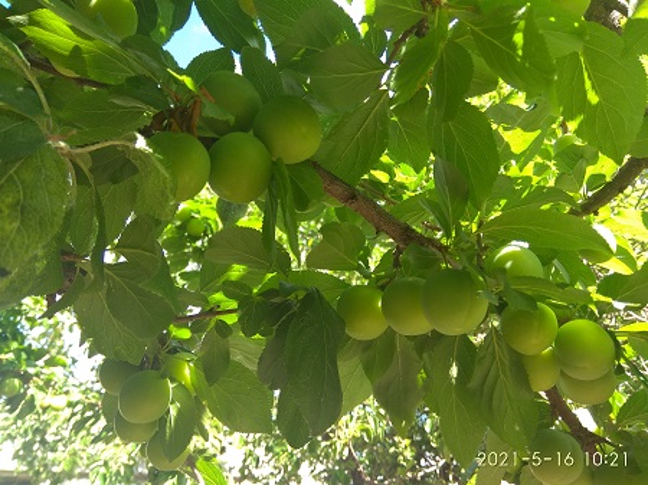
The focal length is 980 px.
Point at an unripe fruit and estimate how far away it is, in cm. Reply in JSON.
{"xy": [239, 167], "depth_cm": 42.4}
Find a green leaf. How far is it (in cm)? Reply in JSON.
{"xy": [316, 361], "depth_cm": 50.4}
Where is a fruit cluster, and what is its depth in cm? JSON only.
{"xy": [238, 140], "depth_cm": 42.6}
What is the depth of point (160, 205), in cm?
39.1
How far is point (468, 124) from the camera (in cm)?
48.6
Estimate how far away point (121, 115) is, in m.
0.440
